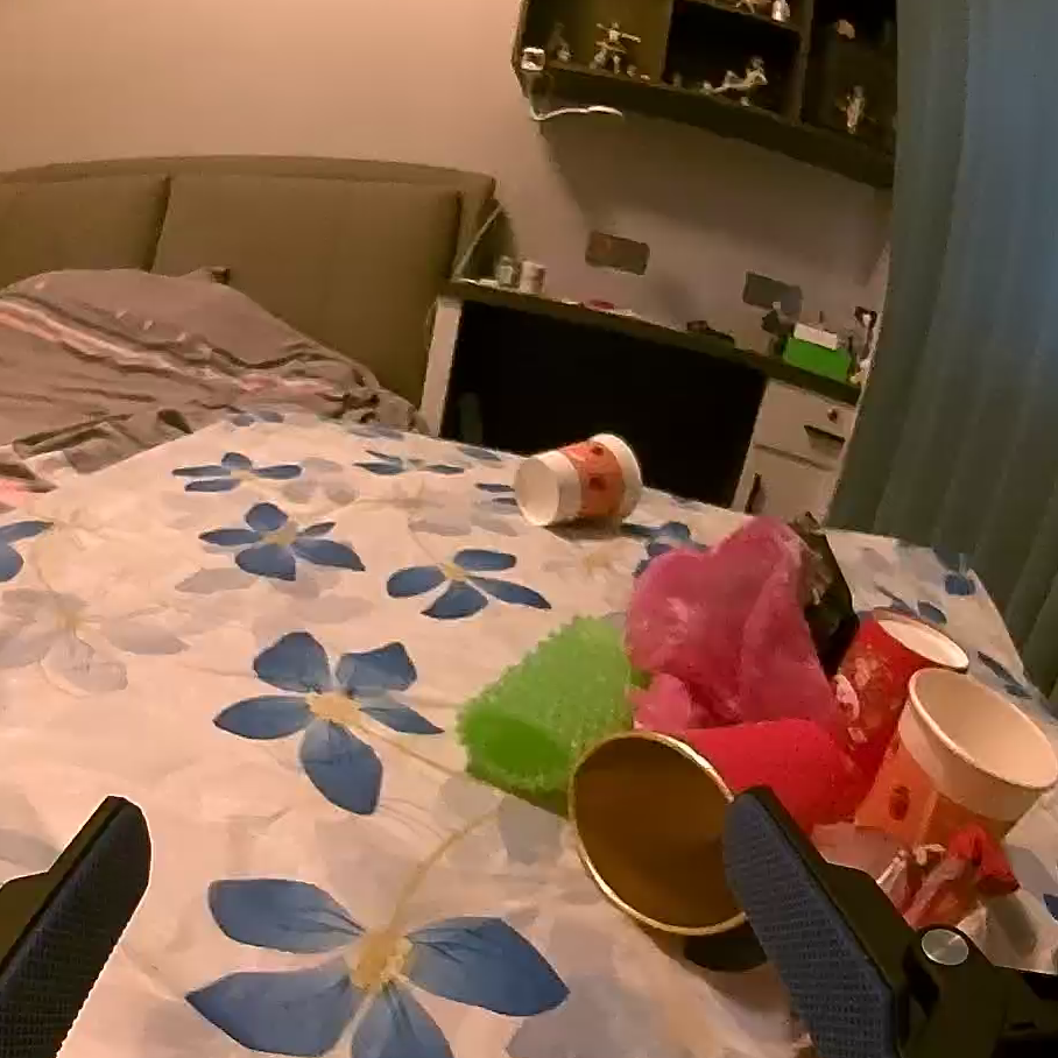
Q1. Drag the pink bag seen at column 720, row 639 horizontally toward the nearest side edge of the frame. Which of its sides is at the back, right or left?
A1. Left.

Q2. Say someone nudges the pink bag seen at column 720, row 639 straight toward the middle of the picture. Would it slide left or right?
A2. Left.

